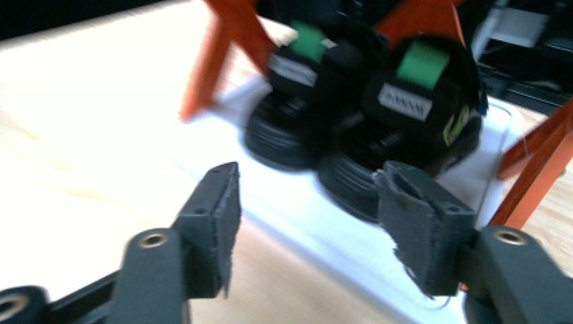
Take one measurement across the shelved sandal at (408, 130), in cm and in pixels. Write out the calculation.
Physical span ~ 12.1 cm
Edge pixels: (343, 208), (471, 56)
Span in the image = sqrt((471 - 343)**2 + (208 - 56)**2) = 199 px
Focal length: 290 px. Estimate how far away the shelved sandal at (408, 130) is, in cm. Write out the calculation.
Distance = focal length * physical span / span in the image = 290 * 12.1 / 199 = 17.6 cm
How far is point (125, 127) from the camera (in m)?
0.259
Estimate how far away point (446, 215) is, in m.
0.068
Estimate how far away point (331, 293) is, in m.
0.165
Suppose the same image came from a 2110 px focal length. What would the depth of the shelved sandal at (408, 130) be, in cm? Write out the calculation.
Distance = focal length * physical span / span in the image = 2110 * 12.1 / 199 = 128.3 cm
